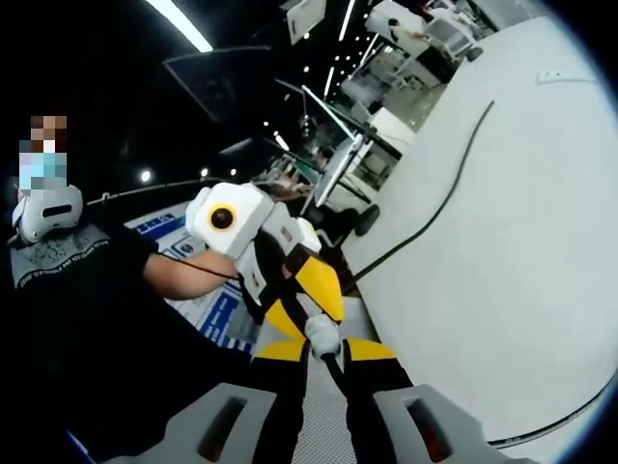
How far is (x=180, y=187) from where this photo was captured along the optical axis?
258.4 centimetres

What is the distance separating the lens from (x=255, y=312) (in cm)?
70.2

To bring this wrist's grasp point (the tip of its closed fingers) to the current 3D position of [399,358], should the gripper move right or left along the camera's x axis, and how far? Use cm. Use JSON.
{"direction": "right", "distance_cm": 10.3}

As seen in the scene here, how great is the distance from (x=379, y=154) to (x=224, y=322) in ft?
7.426

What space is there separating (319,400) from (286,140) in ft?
16.848

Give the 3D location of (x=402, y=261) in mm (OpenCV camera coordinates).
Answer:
(149, 37, 340)

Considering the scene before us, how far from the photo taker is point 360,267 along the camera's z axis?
1.550 feet

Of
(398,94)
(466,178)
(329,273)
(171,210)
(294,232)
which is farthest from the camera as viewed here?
(398,94)

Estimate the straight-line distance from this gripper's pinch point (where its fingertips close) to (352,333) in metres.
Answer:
0.237

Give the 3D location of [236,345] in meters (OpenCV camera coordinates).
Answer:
(-0.634, 0.813, 1.341)

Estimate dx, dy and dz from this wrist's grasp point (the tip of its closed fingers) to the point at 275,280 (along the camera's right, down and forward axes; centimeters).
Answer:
(-4.0, -2.7, 4.5)

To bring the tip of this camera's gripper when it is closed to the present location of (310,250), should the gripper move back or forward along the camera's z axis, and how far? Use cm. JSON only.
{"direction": "forward", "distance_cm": 3.6}

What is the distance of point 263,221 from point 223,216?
0.132ft

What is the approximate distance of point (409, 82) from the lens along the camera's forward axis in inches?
119.59

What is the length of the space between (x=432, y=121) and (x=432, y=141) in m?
0.137

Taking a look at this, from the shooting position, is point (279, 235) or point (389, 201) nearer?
point (279, 235)

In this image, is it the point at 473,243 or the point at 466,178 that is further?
the point at 466,178

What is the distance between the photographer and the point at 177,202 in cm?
239.0

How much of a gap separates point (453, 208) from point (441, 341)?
0.685 ft

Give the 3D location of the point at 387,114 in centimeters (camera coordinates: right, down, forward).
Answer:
(65.7, -118.8, 158.7)

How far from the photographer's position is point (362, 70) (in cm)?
376.0

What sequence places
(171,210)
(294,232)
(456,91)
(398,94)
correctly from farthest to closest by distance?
1. (398,94)
2. (171,210)
3. (456,91)
4. (294,232)

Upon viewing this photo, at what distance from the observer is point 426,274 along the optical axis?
26.8 centimetres

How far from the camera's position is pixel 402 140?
162.1 centimetres

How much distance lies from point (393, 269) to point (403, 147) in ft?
5.561

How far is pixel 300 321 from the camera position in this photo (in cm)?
14.3

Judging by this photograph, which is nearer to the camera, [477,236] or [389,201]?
[477,236]
